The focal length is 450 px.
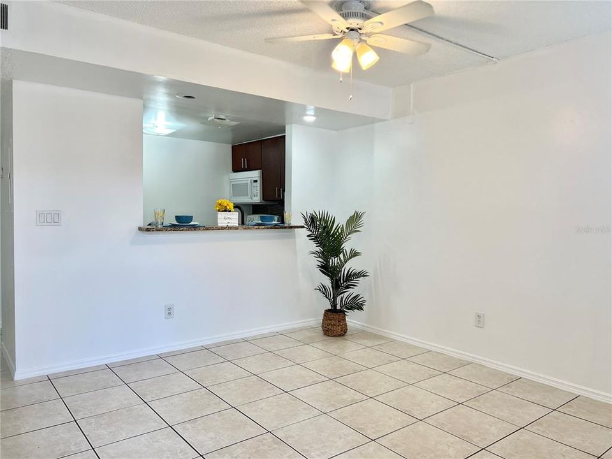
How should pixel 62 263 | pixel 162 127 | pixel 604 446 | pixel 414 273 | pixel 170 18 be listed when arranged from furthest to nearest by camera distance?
pixel 162 127 → pixel 414 273 → pixel 62 263 → pixel 170 18 → pixel 604 446

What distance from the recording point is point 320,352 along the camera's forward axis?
3.69 metres

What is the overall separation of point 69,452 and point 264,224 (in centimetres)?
247

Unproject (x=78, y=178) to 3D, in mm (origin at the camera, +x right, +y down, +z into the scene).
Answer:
(-1641, -370, 3236)

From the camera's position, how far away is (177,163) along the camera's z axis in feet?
18.4

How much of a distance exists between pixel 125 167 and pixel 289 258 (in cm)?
174

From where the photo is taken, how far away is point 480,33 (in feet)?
9.19

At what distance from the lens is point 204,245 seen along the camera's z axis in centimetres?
388

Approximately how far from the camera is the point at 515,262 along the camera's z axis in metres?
3.23

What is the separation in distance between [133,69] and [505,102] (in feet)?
8.48

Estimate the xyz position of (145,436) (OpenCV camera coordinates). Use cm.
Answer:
(-82, 106, 230)

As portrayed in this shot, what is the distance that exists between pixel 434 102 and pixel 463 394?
2310mm

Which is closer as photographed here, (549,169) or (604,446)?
(604,446)

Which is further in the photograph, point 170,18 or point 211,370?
point 211,370

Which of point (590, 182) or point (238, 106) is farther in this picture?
point (238, 106)

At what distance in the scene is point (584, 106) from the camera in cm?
288

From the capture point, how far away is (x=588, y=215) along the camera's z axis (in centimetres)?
286

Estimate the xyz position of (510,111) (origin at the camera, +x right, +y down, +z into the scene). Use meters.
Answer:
(1.48, -0.86, 3.25)

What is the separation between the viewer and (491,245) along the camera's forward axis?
3.38m

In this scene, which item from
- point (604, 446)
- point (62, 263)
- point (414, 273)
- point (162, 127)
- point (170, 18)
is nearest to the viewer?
point (604, 446)

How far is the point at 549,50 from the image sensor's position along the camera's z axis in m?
3.02

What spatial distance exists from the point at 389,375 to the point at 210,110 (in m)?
2.62

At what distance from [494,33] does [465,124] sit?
85 centimetres
